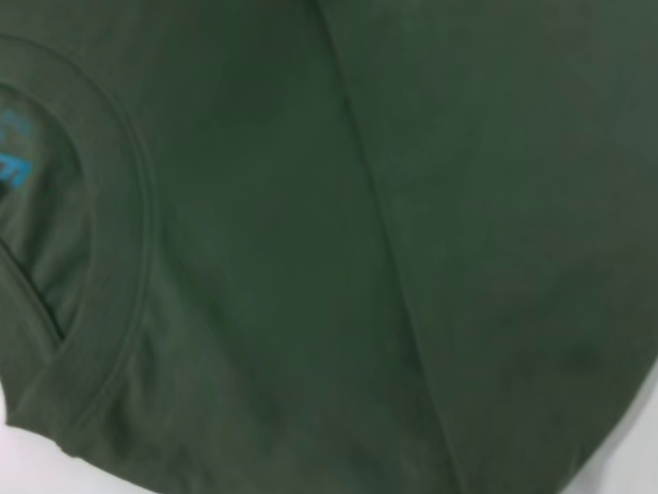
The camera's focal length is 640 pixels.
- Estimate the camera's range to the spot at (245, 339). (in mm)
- 228 millimetres
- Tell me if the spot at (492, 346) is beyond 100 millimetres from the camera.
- yes
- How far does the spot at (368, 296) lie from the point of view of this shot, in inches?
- 8.8 inches
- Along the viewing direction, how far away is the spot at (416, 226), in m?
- 0.223 metres
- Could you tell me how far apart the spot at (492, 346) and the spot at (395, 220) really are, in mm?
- 54 millimetres
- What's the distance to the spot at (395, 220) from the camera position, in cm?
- 22.5 centimetres
